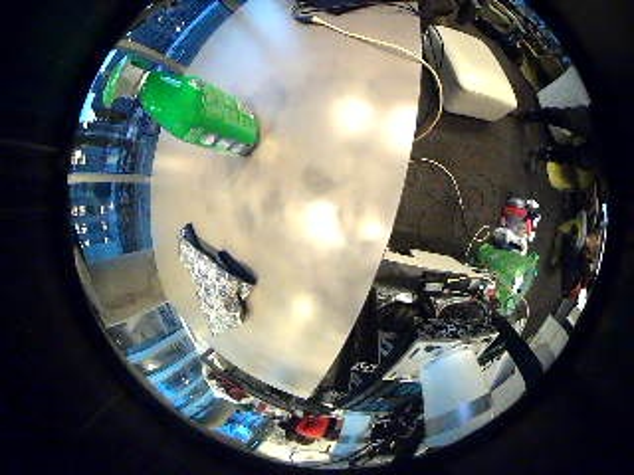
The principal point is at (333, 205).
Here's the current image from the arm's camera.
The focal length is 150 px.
(1) What's the z-distance of pixel (298, 212) from the camera?
A: 0.112 meters B: 0.226 meters
Solution: B
(2) How far from the camera would you say pixel (458, 111) is?
A: 0.103 meters B: 0.195 meters C: 0.697 meters D: 0.368 meters
Solution: C
(3) Estimate the distance that separates pixel (409, 190) and pixel (403, 103).
A: 0.809 meters B: 0.419 meters C: 0.217 meters
Solution: A
